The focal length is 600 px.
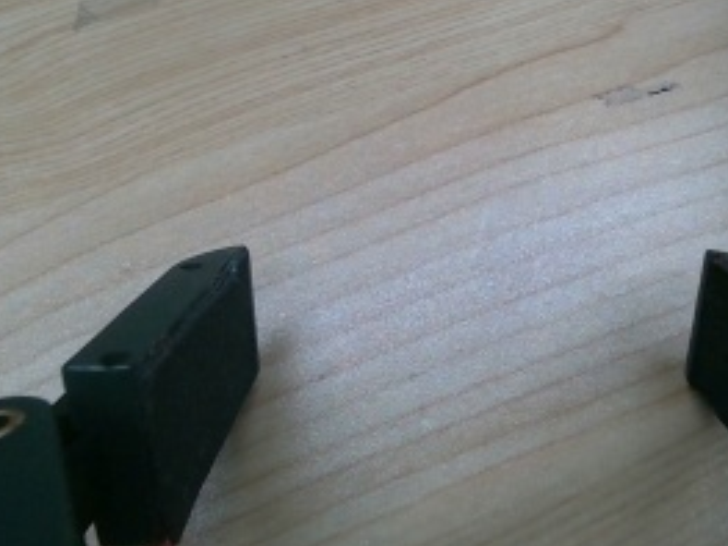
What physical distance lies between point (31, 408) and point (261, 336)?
0.158 feet

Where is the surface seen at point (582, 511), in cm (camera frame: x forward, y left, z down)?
(9.2, -3.4, 3.7)

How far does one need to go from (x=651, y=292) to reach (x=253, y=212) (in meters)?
0.078

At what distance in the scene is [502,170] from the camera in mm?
121

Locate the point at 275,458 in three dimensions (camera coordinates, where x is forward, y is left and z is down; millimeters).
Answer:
(99, 14, 30)

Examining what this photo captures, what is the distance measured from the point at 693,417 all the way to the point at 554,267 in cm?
3.5

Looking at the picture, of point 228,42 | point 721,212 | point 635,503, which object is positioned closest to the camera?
point 635,503

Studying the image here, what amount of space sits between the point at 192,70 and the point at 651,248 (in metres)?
0.108

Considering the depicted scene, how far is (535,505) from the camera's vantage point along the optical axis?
0.304 feet

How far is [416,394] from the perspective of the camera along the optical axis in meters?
0.102

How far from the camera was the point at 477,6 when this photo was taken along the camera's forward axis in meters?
0.143

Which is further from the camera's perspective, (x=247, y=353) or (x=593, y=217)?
(x=593, y=217)

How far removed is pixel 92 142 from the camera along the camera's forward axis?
13.2 cm

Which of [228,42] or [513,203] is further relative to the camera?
[228,42]

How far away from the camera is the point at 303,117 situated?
13.1 centimetres

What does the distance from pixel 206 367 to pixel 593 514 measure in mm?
63

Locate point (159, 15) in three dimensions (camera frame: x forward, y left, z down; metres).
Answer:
(0.149, 0.050, -0.063)

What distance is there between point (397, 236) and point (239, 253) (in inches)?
1.49

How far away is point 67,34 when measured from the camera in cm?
14.8

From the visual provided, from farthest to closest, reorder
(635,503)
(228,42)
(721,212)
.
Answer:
(228,42) → (721,212) → (635,503)

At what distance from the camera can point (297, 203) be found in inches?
4.78

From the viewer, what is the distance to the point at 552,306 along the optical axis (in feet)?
0.352

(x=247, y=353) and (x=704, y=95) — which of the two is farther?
(x=704, y=95)
